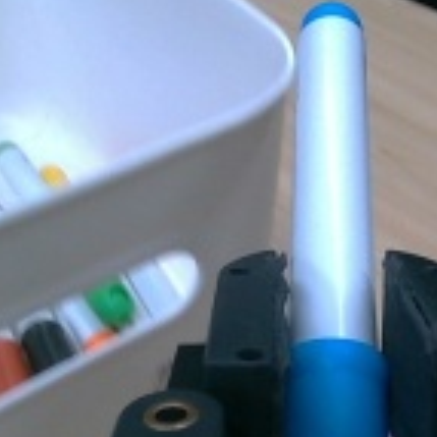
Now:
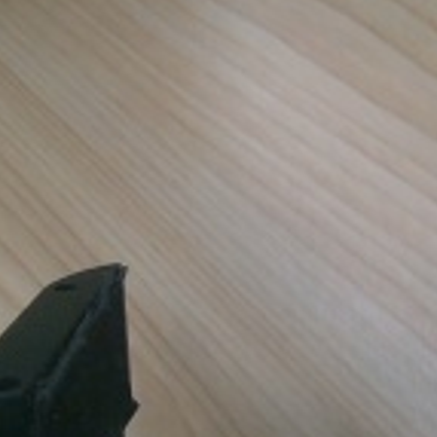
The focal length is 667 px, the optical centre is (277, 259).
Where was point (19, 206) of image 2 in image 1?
out of view
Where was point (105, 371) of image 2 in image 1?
on the gripper
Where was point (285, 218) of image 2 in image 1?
out of view
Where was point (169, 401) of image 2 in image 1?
out of view
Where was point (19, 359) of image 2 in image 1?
on the gripper
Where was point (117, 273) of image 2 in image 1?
on the gripper
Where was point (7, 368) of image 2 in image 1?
on the gripper
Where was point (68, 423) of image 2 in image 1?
on the gripper
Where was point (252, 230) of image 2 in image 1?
out of view
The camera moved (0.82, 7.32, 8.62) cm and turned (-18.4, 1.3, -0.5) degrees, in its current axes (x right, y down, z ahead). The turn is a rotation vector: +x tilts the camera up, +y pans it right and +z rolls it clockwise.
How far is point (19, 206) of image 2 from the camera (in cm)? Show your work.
Match in image 1: out of view, so can't triangulate
Depth ≈ 14.8 cm
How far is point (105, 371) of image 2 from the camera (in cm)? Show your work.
Match in image 1: it moves with the camera, so can't triangulate
Depth ≈ 8.7 cm
